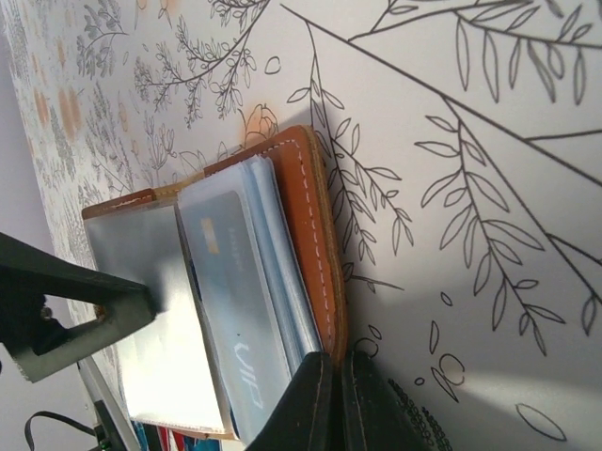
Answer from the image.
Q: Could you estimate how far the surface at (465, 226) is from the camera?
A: 6.5 centimeters.
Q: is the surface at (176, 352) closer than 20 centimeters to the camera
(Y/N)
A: Y.
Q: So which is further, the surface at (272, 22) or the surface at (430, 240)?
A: The surface at (272, 22).
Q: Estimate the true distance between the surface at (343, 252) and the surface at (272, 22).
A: 5.6 centimeters.
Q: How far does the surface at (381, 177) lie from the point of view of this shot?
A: 7.8 centimeters.
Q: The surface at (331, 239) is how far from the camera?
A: 8.9 centimeters.
